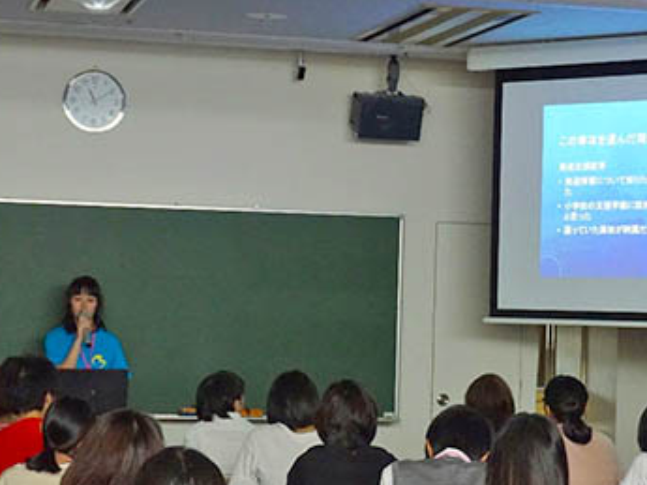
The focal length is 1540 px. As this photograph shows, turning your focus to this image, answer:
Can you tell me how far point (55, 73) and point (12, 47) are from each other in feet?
0.95

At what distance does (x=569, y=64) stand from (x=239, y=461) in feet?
11.6

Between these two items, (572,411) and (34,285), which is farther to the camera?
(34,285)

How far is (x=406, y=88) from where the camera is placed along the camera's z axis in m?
9.70

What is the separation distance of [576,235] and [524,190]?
0.43m

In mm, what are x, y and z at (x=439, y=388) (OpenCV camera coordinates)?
(732, 921, 9685)

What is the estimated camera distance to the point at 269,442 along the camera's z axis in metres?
6.35

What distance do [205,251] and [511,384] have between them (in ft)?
6.96

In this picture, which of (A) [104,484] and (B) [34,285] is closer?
(A) [104,484]

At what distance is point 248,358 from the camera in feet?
30.8

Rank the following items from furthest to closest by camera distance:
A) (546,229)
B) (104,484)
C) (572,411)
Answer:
1. (546,229)
2. (572,411)
3. (104,484)

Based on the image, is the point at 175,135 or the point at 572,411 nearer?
the point at 572,411

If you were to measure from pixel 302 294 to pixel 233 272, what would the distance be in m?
0.46

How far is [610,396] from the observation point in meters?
10.3

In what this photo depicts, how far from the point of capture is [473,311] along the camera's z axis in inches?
382

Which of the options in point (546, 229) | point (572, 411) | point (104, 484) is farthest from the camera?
point (546, 229)

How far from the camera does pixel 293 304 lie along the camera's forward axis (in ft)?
31.1

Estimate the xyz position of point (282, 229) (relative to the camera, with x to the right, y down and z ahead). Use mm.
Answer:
(-253, -80, 9465)

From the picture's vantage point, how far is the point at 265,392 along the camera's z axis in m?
9.43

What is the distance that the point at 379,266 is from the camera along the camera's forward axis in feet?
31.5

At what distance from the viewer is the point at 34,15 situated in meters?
8.45

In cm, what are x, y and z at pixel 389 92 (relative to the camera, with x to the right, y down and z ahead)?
(40, -92, 949)

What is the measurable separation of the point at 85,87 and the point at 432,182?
2.22m
